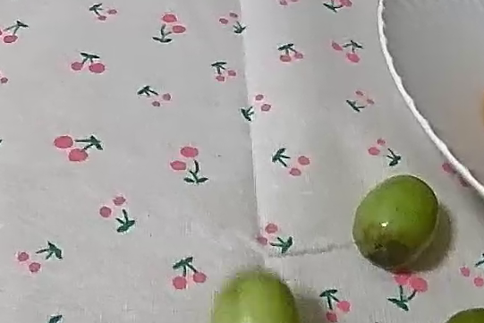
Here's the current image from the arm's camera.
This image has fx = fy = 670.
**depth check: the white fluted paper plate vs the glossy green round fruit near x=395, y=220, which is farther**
The white fluted paper plate

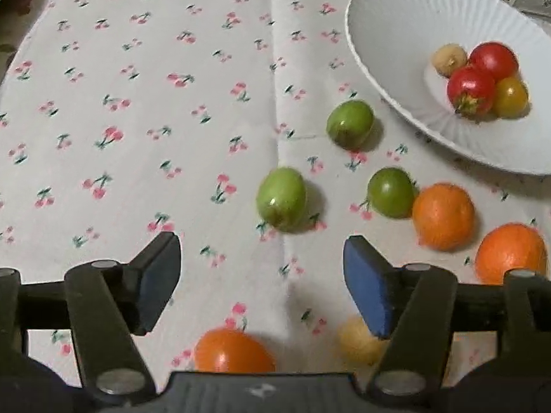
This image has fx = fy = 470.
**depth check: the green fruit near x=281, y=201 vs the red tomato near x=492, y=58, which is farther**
The red tomato

